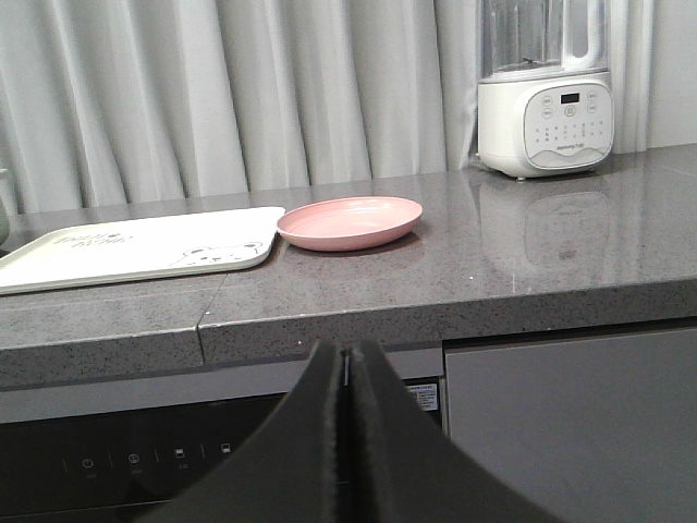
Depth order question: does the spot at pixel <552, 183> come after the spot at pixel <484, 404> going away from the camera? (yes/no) yes
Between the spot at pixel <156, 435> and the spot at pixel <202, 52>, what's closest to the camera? the spot at pixel <156, 435>
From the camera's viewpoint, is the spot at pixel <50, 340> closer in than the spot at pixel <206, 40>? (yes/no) yes
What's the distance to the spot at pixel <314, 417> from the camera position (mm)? around 83 mm
